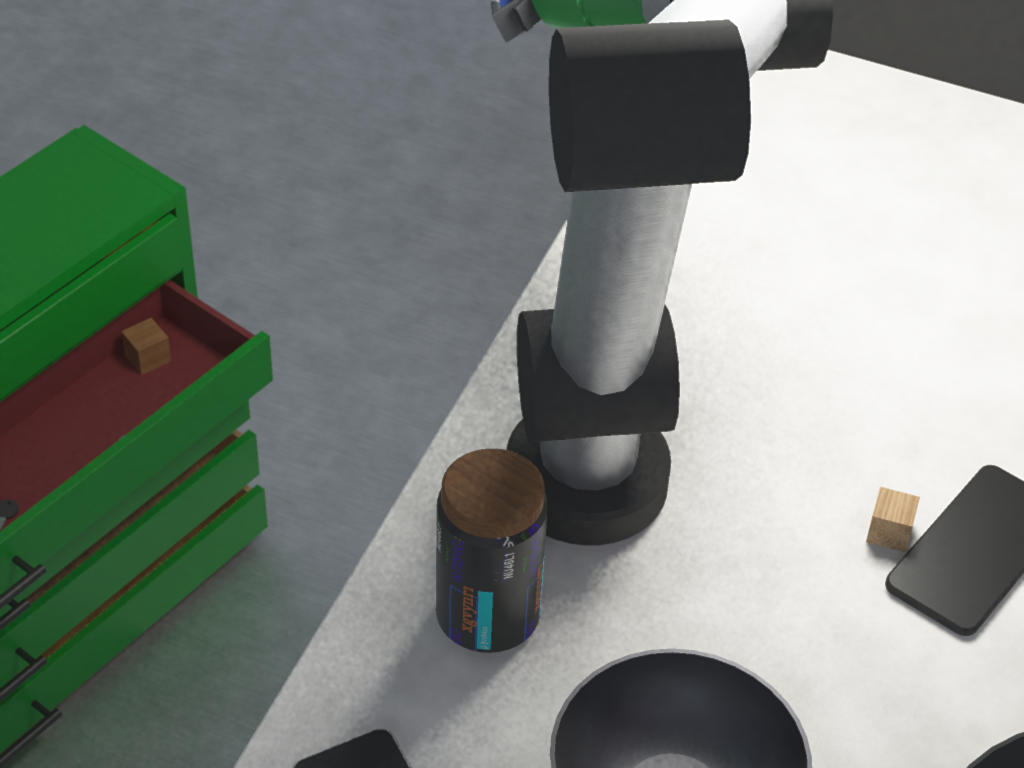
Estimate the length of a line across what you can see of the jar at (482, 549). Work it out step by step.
Real size ≈ 7.1 cm
Edge pixels: (436, 547), (544, 553)
Size in pixels = √((544 - 436)² + (553 - 547)²) = 108 px
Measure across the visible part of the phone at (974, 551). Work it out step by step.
Real size ≈ 7.2 cm
Edge pixels: (936, 520), (1014, 584)
Size in pixels = √((1014 - 936)² + (584 - 520)²) = 101 px
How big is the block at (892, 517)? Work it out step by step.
Real size ≈ 4.0 cm
Edge pixels: (885, 546), (900, 492)
Size in pixels = √((900 - 885)² + (546 - 492)²) = 56 px
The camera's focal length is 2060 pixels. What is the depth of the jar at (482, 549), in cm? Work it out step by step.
Depth = focal length × real size / size in pixels = 2060 × 7.1 / 108 = 135.4 cm
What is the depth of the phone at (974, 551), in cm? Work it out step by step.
Depth = focal length × real size / size in pixels = 2060 × 7.2 / 101 = 146.9 cm
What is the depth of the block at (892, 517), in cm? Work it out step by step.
Depth = focal length × real size / size in pixels = 2060 × 4.0 / 56 = 147.1 cm
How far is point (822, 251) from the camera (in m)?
1.674
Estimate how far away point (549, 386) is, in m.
1.360
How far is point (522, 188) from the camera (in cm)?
296.2
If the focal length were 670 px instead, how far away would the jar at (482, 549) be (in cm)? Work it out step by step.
Depth = focal length × real size / size in pixels = 670 × 7.1 / 108 = 44.0 cm
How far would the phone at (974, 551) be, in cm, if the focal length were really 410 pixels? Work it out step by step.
Depth = focal length × real size / size in pixels = 410 × 7.2 / 101 = 29.2 cm
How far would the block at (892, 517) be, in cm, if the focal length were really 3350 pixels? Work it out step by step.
Depth = focal length × real size / size in pixels = 3350 × 4.0 / 56 = 239.3 cm
